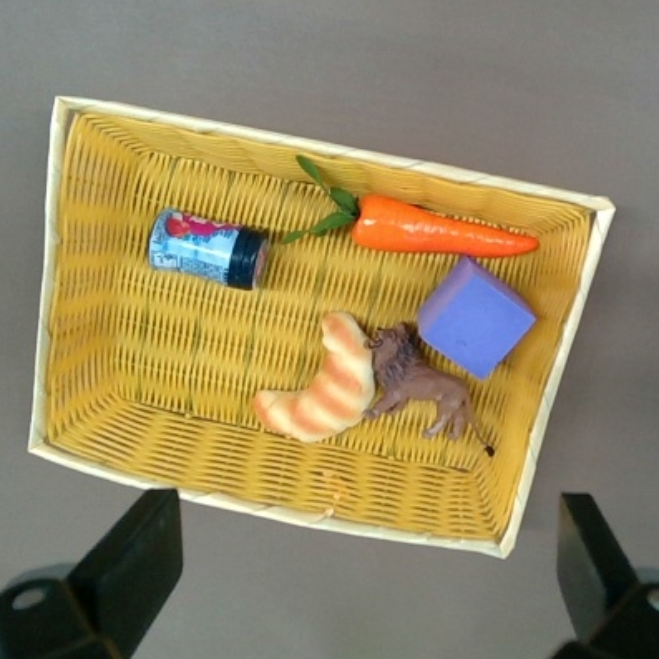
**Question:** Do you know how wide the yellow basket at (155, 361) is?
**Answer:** Best guess: 38.7 centimeters.

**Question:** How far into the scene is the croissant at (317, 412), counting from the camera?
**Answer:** Maybe 51.5 centimeters.

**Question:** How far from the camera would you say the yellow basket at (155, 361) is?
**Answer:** Approximately 54.4 centimeters.

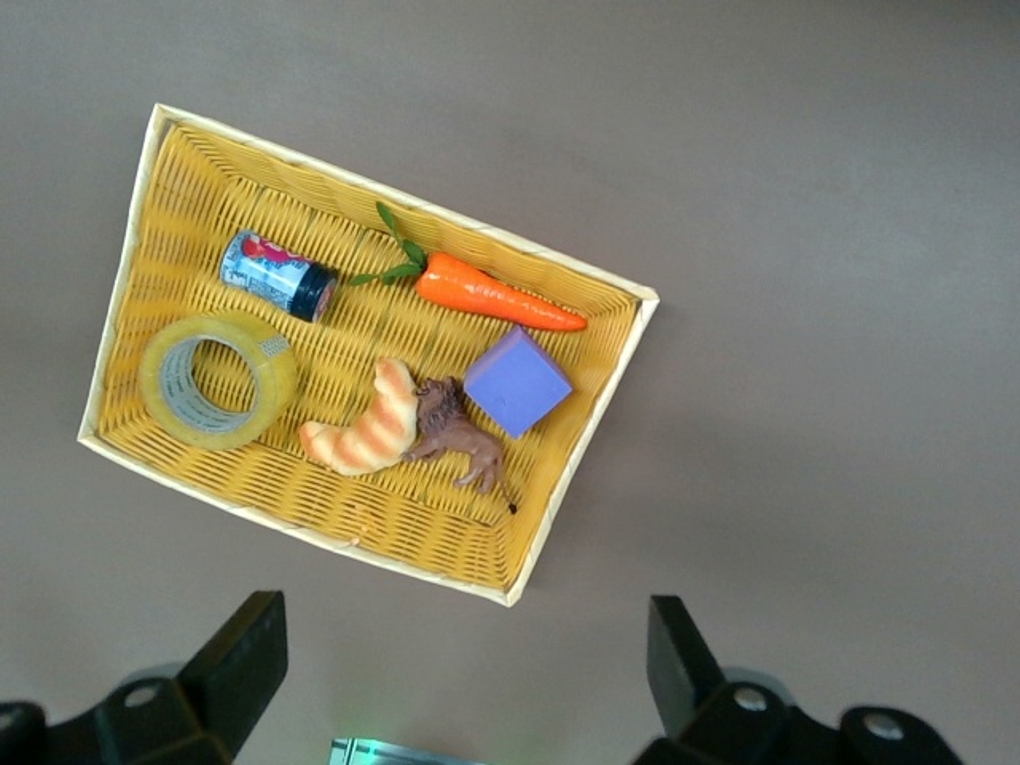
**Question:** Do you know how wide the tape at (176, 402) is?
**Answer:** Best guess: 12.0 centimeters.

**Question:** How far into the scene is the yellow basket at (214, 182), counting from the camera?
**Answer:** Maybe 49.5 centimeters.

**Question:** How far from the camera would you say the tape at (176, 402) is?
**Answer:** Approximately 50.9 centimeters.

